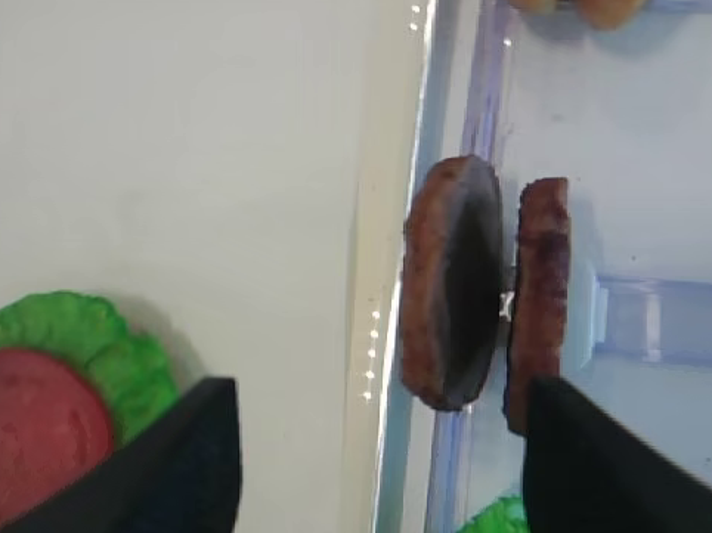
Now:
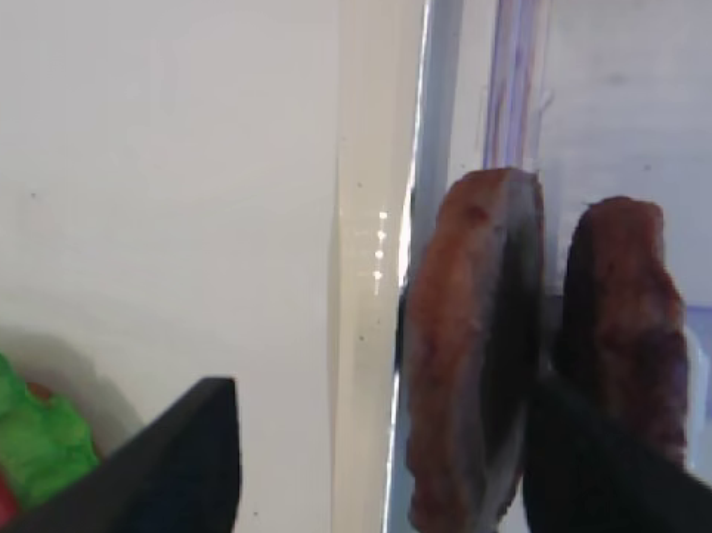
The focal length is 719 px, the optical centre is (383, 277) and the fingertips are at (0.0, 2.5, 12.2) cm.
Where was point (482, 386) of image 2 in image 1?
[448, 277]
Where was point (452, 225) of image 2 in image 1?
[433, 182]
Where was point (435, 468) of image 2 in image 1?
[416, 330]
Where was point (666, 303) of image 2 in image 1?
[559, 220]
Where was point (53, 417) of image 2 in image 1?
[143, 349]
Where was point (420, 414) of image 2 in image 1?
[407, 293]
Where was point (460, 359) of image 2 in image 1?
[434, 253]
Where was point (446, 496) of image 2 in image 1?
[423, 349]
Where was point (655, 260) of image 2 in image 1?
[557, 201]
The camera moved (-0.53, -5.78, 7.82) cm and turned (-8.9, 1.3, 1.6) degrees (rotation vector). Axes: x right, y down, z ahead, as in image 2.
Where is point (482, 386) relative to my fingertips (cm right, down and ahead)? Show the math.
Match in image 1: (448, 277)
Lens distortion: small
Corrected for the turn = (448, 277) rotated by (8.9, -1.3, -1.6) degrees = (431, 163)
Parallax in y = 163 − 386 = -223 px
Pixels from centre = 163 − 277 = -114 px
Depth = (focal length × move down − pixels from centre × move ahead) / parallax = (719 × (-5.78) − (-114) × 7.82) / (-223) = (-4155.82 − (-891.48)) / (-223) = -3264.34 / (-223) = 14.6 cm
Right of the camera = (x − centre x) × depth / focal length = (482 − 383) × 14.6 / 719 = 2.0 cm
Down from the camera = (y − centre y) × depth / focal length = (386 − 277) × 14.6 / 719 = 2.2 cm
From the fingertips = (right, down, depth) − fingertips = (2.0, 2.2, 14.6) − (0.0, 2.5, 12.2) = (2.0, -0.3, 2.4) cm
If I closed now, would that point be between the fingertips? no
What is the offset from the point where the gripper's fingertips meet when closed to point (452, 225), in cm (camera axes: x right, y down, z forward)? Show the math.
Match in image 1: (433, 182)
Lens distortion: small
Corrected for the turn = (433, 182) rotated by (8.9, -1.3, -1.6) degrees = (414, 64)
Parallax in y = 64 − 225 = -161 px
Pixels from centre = 64 − 277 = -213 px
Depth = (focal length × move down − pixels from centre × move ahead) / parallax = (719 × (-5.78) − (-213) × 7.82) / (-161) = (-4155.82 − (-1665.66)) / (-161) = -2490.16 / (-161) = 15.5 cm
Right of the camera = (x − centre x) × depth / focal length = (452 − 383) × 15.5 / 719 = 1.5 cm
Down from the camera = (y − centre y) × depth / focal length = (225 − 277) × 15.5 / 719 = -1.1 cm
From the fingertips = (right, down, depth) − fingertips = (1.5, -1.1, 15.5) − (0.0, 2.5, 12.2) = (1.5, -3.6, 3.3) cm
If I closed now, would that point be between the fingertips? no
